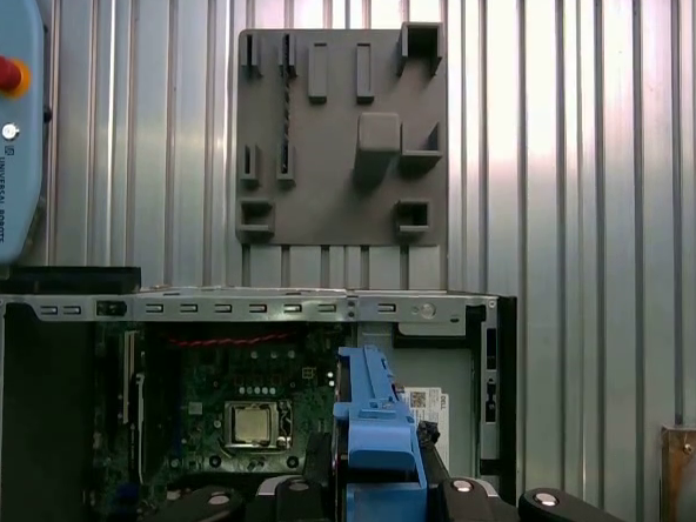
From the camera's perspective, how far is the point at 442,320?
0.297 meters

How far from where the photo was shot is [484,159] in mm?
474

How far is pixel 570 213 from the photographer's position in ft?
1.547

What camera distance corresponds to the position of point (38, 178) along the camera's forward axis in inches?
16.79

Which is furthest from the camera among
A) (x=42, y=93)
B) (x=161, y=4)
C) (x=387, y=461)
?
(x=161, y=4)

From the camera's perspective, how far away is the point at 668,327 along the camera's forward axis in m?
0.466

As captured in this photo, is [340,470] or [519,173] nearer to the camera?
[340,470]

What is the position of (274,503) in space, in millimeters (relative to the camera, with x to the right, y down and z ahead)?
(-17, 57, 107)

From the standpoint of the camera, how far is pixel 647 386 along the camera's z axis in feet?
1.523

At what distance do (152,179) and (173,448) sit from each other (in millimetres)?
265

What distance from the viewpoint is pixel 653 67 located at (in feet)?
1.575

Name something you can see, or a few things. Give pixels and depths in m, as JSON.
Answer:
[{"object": "teach pendant", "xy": [2, 122], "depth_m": 0.425}]

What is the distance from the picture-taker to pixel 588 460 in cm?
46.3

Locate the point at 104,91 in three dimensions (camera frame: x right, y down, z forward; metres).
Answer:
(-0.249, -0.173, 0.471)

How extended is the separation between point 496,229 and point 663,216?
17.1 cm

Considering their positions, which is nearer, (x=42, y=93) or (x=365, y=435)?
(x=365, y=435)

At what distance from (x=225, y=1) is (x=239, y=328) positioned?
360mm

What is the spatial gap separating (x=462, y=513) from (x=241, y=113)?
1.427 feet
